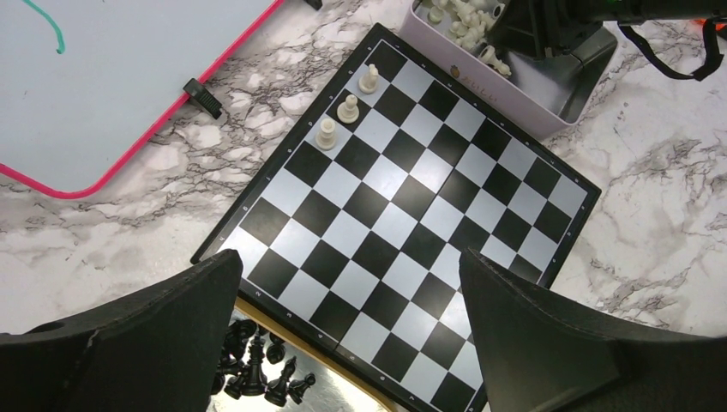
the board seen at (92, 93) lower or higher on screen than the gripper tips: higher
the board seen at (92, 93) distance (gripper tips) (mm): 250
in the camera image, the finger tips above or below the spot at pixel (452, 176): below
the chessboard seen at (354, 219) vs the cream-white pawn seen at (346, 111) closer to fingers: chessboard
